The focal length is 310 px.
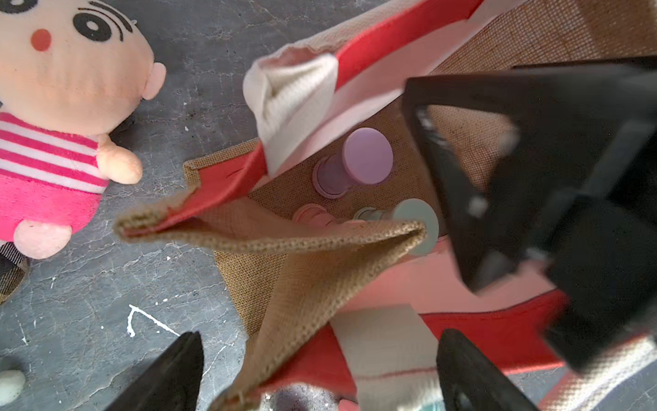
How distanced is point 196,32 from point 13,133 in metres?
0.178

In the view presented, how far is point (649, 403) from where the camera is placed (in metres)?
0.474

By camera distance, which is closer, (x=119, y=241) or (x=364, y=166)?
(x=364, y=166)

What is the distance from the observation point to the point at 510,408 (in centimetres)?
7.3

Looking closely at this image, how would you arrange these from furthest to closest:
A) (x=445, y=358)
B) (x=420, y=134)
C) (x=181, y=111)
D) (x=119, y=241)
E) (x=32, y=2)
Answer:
1. (x=181, y=111)
2. (x=119, y=241)
3. (x=32, y=2)
4. (x=420, y=134)
5. (x=445, y=358)

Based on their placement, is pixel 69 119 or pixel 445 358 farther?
pixel 69 119

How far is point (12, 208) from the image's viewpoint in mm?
201

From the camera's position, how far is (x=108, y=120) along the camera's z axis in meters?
0.227

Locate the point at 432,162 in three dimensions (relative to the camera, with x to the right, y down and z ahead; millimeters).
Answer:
(40, -16, 118)

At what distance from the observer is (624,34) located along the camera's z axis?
0.157 m

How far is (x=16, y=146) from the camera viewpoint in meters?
0.200

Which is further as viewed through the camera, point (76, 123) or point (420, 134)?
point (76, 123)

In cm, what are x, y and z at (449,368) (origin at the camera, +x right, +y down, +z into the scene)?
(3.6, 4.4, 9.6)

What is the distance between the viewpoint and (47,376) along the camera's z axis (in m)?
0.255

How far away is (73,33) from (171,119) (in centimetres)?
10.3

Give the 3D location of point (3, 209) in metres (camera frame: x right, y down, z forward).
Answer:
(-0.216, 0.002, 0.199)

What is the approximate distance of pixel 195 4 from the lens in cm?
30.5

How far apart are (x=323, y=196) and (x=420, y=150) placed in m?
0.205

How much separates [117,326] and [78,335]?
0.095ft

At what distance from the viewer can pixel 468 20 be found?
0.457 feet

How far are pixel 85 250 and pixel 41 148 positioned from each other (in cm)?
9.6

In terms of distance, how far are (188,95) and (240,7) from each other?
11.1 centimetres

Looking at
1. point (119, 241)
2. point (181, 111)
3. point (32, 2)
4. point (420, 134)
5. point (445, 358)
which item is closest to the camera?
point (445, 358)
